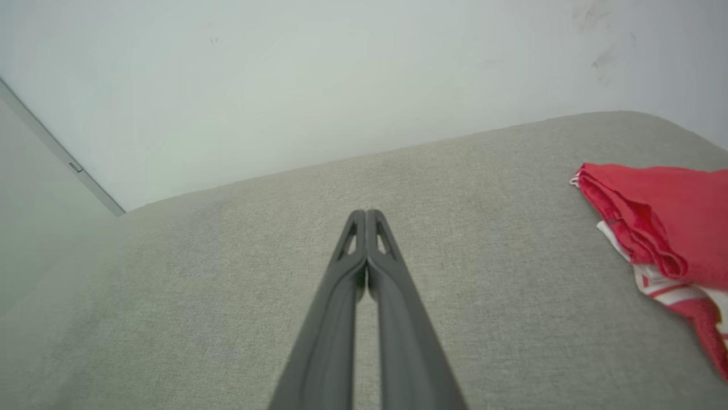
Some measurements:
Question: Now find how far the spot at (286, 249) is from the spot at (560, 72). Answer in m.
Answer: 0.623 m

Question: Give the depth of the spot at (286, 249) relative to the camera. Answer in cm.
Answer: 32.9 cm

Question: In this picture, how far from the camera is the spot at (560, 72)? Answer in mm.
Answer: 545 mm

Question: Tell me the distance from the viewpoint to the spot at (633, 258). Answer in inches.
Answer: 7.7 in

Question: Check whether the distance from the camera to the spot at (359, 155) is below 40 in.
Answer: yes

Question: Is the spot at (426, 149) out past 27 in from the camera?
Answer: no

